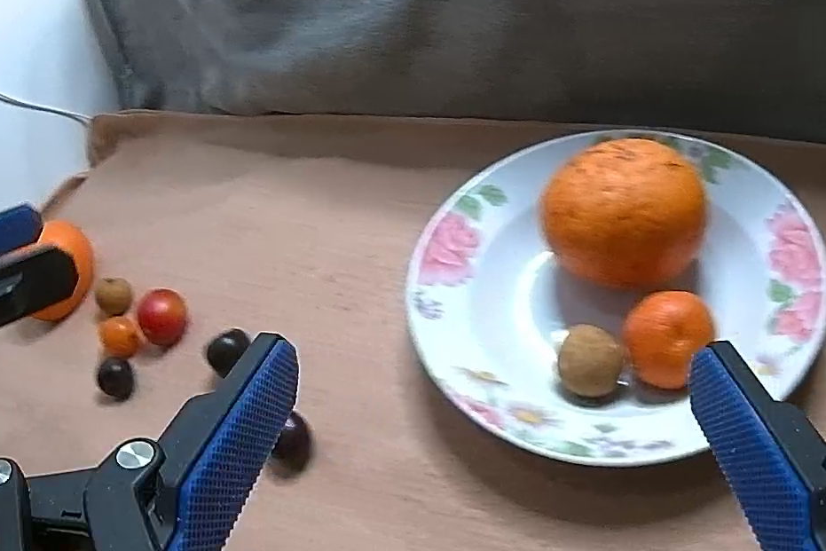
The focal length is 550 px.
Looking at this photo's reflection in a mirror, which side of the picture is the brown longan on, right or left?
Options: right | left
left
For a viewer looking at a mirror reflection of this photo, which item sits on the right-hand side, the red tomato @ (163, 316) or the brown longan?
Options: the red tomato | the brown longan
the red tomato
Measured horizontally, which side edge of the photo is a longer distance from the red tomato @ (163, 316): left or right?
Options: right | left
right
